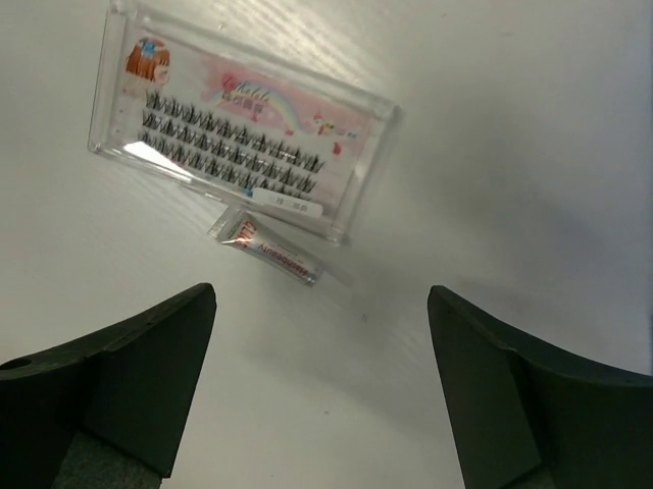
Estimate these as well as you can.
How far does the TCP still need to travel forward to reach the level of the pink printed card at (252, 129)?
6 cm

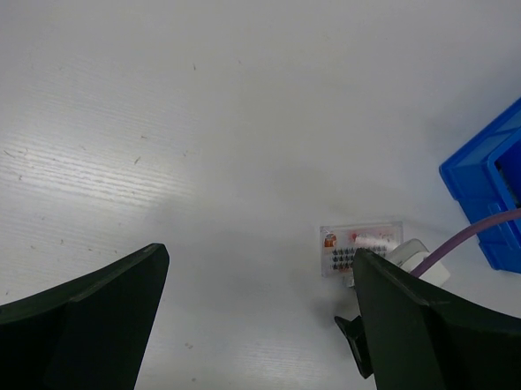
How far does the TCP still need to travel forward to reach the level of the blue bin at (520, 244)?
17 cm

